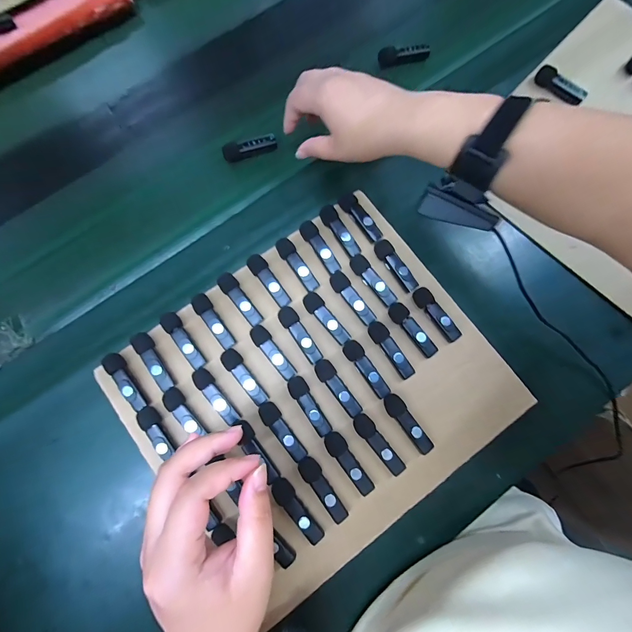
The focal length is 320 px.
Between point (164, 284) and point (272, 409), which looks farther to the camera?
point (164, 284)

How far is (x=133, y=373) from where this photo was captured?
330 millimetres

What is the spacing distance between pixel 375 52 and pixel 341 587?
0.605 m

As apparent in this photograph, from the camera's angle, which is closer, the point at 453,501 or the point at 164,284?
the point at 453,501

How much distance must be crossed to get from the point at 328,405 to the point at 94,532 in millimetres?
271

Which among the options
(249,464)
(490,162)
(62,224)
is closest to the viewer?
(249,464)

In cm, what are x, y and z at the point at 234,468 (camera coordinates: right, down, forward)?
(-5.0, 9.4, 19.9)

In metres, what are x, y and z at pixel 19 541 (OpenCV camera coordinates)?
(-0.287, 0.219, 0.312)

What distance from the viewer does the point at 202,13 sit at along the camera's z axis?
474 mm

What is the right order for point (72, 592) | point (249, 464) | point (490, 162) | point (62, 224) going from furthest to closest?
point (62, 224) → point (72, 592) → point (490, 162) → point (249, 464)

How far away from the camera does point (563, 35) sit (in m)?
0.428

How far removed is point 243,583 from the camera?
178mm

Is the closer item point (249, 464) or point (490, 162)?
point (249, 464)

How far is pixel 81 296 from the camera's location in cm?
36.6

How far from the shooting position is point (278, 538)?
303 millimetres

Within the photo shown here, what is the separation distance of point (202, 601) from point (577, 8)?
74.7 centimetres

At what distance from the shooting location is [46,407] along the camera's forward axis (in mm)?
341

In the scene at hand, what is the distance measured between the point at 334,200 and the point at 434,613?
1.218 feet

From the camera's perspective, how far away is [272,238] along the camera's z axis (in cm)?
36.7

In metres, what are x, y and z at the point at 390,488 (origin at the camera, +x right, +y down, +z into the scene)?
(0.073, 0.170, 0.317)

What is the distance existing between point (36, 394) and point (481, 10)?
785 millimetres

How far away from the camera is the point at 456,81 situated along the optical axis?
420mm

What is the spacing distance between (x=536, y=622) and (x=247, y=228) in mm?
391
